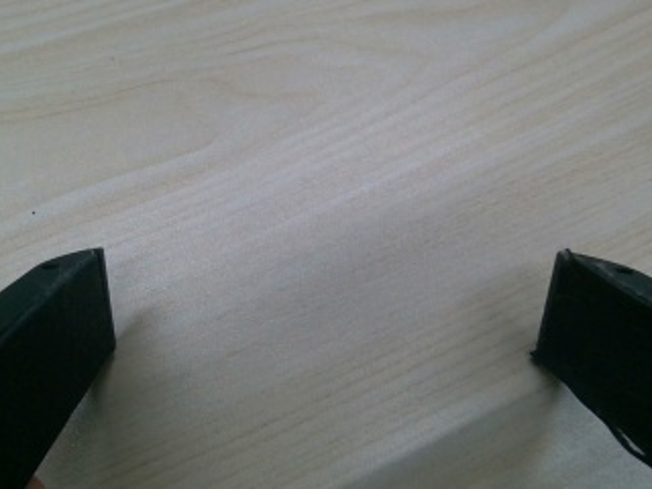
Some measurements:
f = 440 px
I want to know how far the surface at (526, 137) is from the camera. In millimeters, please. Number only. 128
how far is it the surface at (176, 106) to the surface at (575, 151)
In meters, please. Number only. 0.112
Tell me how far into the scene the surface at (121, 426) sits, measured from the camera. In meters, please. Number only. 0.086
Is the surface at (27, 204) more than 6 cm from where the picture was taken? yes
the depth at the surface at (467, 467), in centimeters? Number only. 8.9
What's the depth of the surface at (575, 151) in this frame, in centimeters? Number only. 12.7
